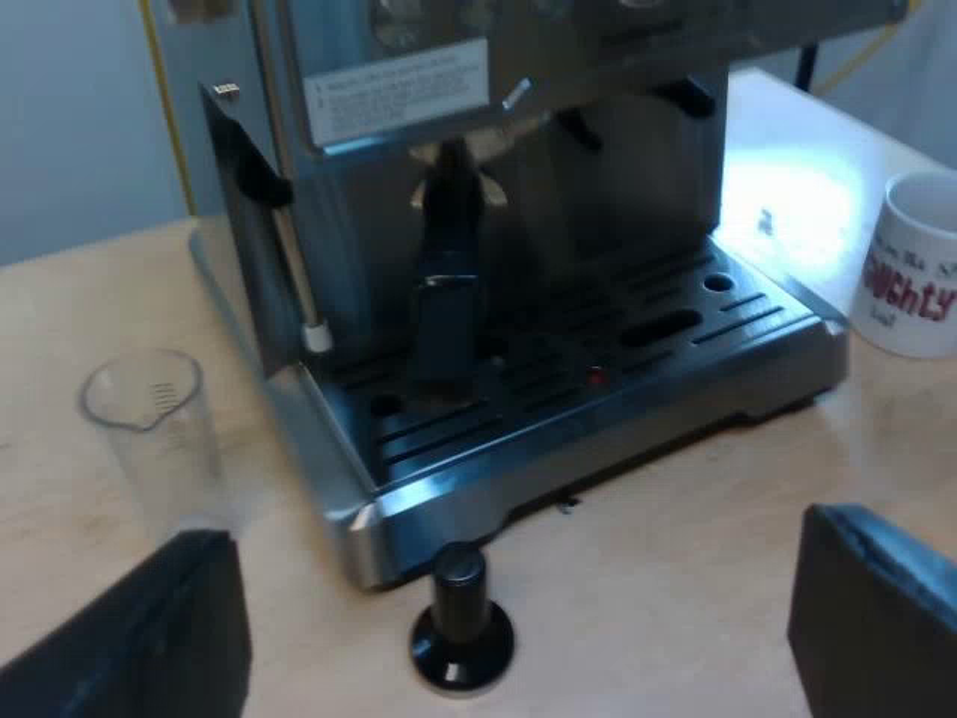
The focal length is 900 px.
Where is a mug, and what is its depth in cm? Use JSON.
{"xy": [915, 267], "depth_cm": 54.7}
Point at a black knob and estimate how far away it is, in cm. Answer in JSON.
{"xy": [462, 621], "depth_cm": 40.1}
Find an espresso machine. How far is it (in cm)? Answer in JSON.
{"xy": [509, 225], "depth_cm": 52.5}
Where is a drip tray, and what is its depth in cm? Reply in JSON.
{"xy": [598, 374], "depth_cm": 49.8}
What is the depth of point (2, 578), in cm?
47.2
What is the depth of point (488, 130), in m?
0.388
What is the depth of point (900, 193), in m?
0.579
